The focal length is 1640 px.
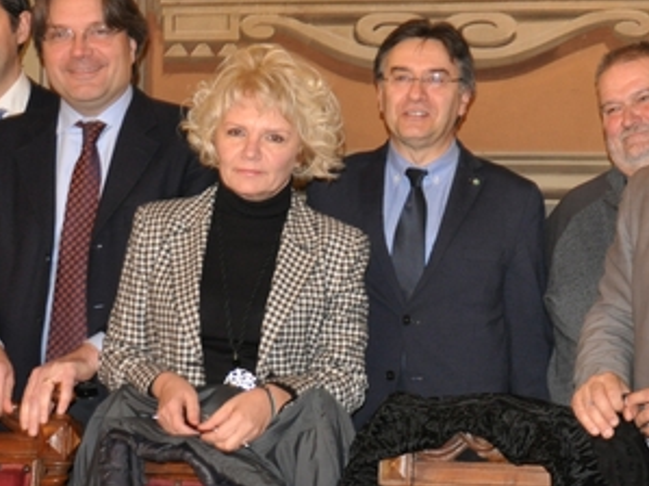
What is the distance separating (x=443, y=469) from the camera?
2.67 m

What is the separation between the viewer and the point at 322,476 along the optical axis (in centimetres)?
284

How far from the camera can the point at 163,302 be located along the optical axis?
3.16 metres

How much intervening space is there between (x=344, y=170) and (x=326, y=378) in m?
0.71

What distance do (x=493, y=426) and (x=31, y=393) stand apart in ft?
2.92

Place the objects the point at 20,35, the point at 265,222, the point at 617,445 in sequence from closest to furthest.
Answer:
the point at 617,445 < the point at 265,222 < the point at 20,35

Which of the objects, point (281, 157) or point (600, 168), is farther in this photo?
point (600, 168)

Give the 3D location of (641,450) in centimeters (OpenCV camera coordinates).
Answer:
(50, 33, 260)

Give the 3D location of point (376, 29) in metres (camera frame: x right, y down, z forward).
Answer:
(0.16, -0.64, 4.93)

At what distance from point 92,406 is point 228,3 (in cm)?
191

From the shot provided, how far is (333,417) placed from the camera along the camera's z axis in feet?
9.49

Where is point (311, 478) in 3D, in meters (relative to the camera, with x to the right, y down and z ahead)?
(-0.02, 0.40, 2.84)

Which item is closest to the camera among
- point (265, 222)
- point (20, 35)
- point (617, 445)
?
point (617, 445)

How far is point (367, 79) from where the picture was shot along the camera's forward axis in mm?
4975

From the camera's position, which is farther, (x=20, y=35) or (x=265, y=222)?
(x=20, y=35)

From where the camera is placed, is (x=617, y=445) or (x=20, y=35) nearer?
(x=617, y=445)

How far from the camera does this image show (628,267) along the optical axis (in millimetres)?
3167

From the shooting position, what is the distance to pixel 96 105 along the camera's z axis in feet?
12.1

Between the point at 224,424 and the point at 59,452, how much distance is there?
335 millimetres

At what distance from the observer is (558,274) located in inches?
138

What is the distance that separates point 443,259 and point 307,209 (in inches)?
12.8

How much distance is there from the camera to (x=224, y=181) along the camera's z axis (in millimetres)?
3273

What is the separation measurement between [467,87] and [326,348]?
791mm
